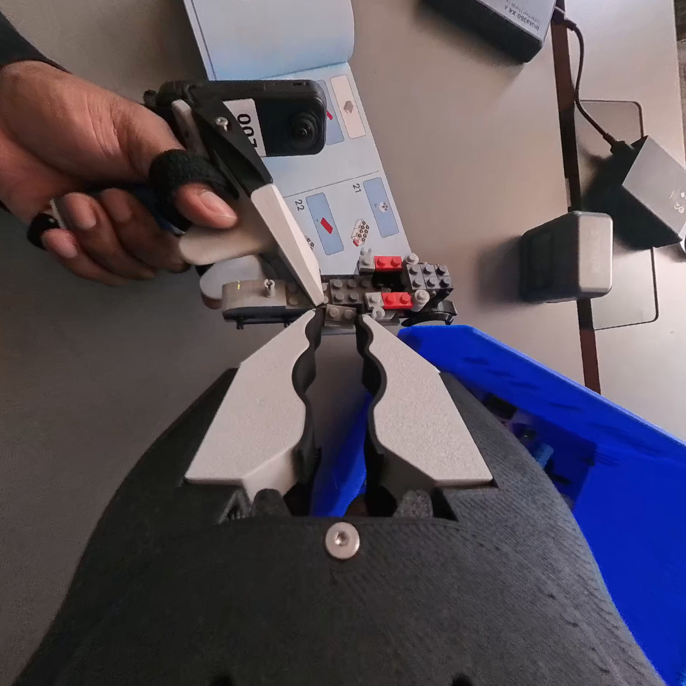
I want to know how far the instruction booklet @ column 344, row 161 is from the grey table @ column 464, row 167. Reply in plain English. Around 12.4cm.
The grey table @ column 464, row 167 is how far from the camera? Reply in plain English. It's about 29.3cm away.
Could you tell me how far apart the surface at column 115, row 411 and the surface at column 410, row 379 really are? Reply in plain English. Around 25.5cm, point to point.
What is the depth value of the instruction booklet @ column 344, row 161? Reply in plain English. Close to 26.8cm.
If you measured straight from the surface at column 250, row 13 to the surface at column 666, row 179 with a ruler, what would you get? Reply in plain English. Straight line: 43.3cm.
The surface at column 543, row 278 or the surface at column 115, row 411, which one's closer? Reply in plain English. The surface at column 115, row 411, I think.
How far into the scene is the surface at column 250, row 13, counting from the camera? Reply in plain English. Around 22.0cm.
